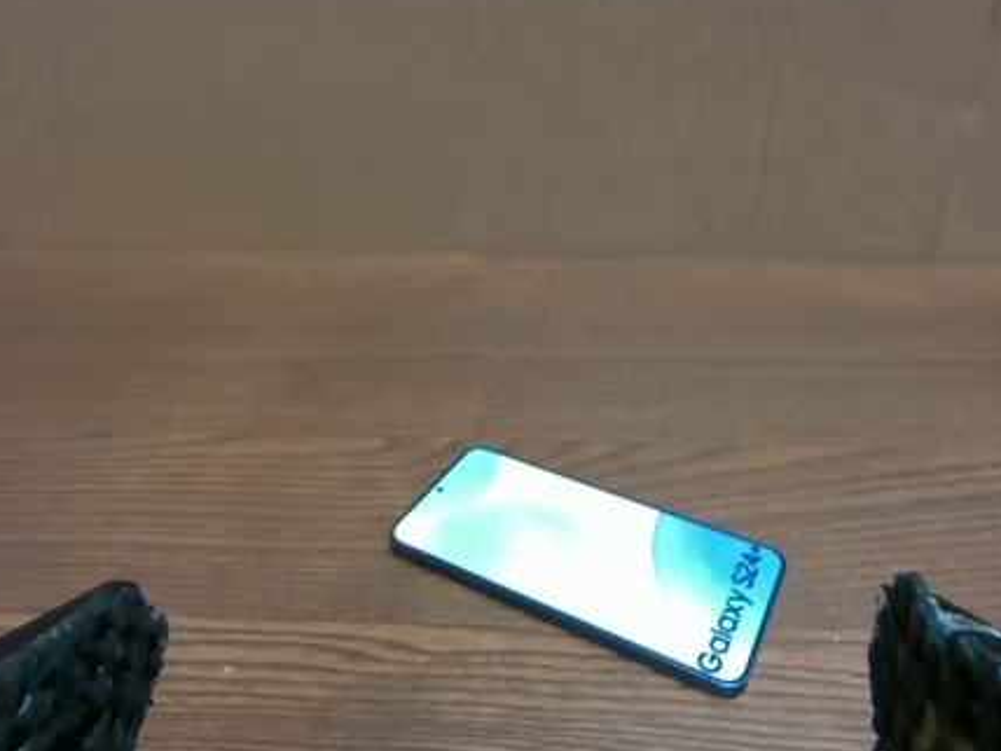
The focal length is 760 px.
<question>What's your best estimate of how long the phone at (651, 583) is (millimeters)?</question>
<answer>close to 158 millimeters</answer>
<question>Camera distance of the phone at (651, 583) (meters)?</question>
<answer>0.308 meters, roughly.</answer>
